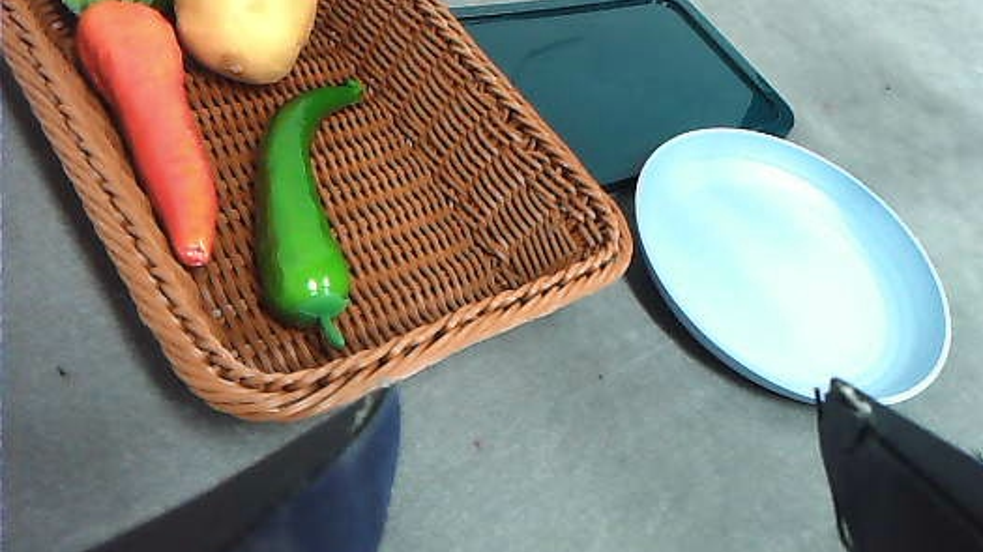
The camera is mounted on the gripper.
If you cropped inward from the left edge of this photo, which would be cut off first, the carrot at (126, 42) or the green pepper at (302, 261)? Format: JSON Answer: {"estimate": "the carrot"}
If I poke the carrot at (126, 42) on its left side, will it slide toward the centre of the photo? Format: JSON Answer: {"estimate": "yes"}
